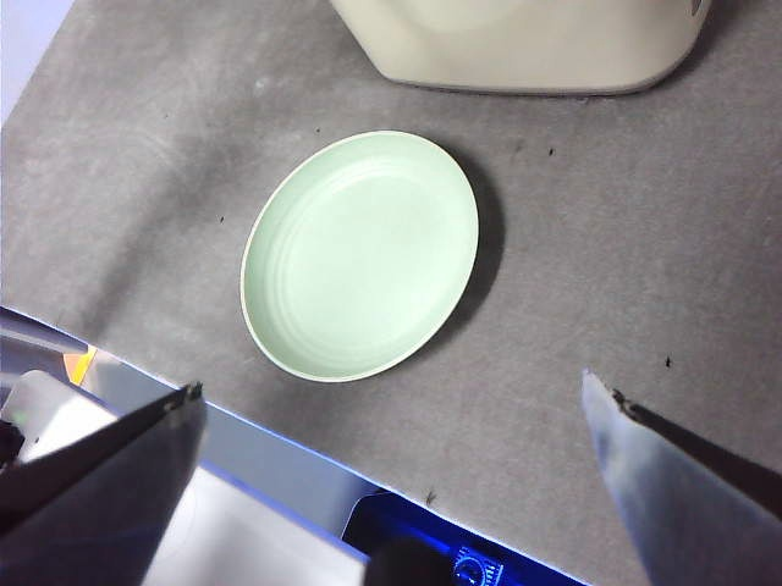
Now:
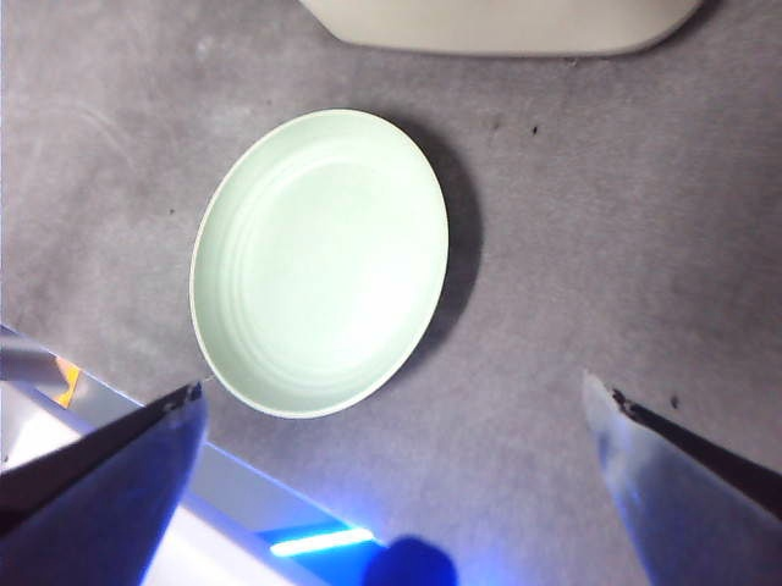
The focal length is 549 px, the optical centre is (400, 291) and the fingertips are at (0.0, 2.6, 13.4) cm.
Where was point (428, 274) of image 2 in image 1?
[458, 265]
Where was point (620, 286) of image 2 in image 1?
[622, 272]
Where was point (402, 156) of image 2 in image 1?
[439, 170]
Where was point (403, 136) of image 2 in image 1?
[442, 152]
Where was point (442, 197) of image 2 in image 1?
[474, 201]
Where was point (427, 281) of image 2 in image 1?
[456, 271]
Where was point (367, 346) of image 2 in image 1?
[399, 325]
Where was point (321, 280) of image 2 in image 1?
[359, 272]
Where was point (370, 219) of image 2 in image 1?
[408, 221]
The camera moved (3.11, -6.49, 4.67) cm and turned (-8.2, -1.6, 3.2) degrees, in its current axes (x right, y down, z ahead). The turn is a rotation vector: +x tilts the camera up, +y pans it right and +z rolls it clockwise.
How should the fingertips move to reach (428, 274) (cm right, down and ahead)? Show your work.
In image 1: (458, 265)
Lens distortion: small
Without the rotation = (458, 265) rotated by (8.2, 1.6, -3.2) degrees = (471, 181)
Disparity in y = 181 − 274 = -93 px
Pixels from centre = 181 − 291 = -110 px
Depth = (focal length × move down − pixels from centre × move ahead) ÷ disparity = (549 × (-6.49) − (-110) × 4.67) ÷ (-93) = (-3563.01 − (-513.7)) ÷ (-93) = -3049.31 ÷ (-93) = 32.8 cm
Right of the camera = (x − centre x) × depth ÷ focal length = (428 − 400) × 32.8 ÷ 549 = 1.7 cm
Down from the camera = (y − centre y) × depth ÷ focal length = (274 − 291) × 32.8 ÷ 549 = -1.0 cm
From the fingertips = (right, down, depth) − fingertips = (1.7, -1.0, 32.8) − (0.0, 2.6, 13.4) = (1.7, -3.6, 19.4) cm
Between the fingers? no
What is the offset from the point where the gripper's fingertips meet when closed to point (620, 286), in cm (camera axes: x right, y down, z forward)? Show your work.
In image 1: (622, 272)
Lens distortion: small
Without the rotation = (622, 272) rotated by (8.2, 1.6, -3.2) degrees = (640, 178)
Disparity in y = 178 − 286 = -108 px
Pixels from centre = 178 − 291 = -113 px
Depth = (focal length × move down − pixels from centre × move ahead) ÷ disparity = (549 × (-6.49) − (-113) × 4.67) ÷ (-108) = (-3563.01 − (-527.71)) ÷ (-108) = -3035.3 ÷ (-108) = 28.1 cm
Right of the camera ≈ 11.1 cm
Down from the camera ≈ -0.3 cm
From the fingertips = (right, down, depth) − fingertips = (11.1, -0.3, 28.1) − (0.0, 2.6, 13.4) = (11.1, -2.9, 14.7) cm
Between the fingers? no
